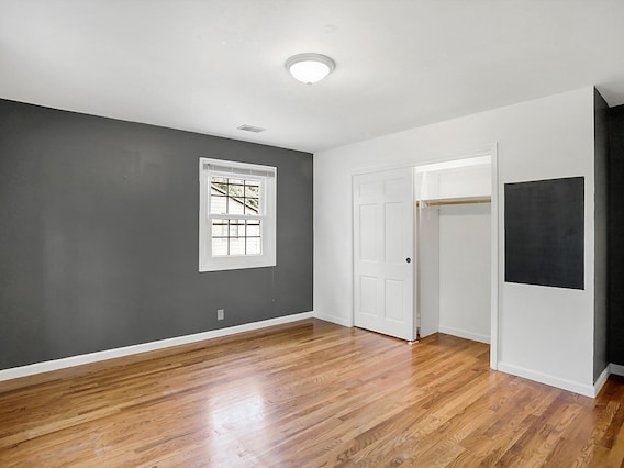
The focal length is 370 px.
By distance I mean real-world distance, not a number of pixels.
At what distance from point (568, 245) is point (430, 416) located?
1.89 metres

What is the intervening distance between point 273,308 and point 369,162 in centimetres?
245

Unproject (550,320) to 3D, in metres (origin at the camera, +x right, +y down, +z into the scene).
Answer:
(2.12, 0.76, 3.29)

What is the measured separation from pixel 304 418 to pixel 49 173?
10.8ft

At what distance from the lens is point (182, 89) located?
10.5 ft

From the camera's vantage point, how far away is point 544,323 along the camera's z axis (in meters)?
3.33

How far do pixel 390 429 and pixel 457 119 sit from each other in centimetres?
308

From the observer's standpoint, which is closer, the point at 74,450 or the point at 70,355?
the point at 74,450

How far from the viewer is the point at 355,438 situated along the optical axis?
2445 millimetres

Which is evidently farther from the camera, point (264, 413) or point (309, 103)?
point (309, 103)

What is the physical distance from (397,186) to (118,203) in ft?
10.6

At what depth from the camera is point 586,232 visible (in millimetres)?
3108

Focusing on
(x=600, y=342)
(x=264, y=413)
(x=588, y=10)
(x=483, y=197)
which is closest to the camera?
(x=588, y=10)

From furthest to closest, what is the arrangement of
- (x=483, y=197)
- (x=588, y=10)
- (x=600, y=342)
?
(x=483, y=197) → (x=600, y=342) → (x=588, y=10)

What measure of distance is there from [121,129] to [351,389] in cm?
357

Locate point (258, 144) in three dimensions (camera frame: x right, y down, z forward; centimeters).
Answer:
(-74, -125, 519)

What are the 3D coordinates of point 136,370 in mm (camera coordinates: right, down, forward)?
(-1701, 1328, 3639)

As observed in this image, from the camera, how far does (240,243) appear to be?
507cm

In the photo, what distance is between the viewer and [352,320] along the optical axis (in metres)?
5.26

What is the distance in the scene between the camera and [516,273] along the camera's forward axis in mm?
3492

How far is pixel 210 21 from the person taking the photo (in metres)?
2.15

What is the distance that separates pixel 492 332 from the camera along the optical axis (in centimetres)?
366

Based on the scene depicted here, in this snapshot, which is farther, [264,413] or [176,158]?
[176,158]
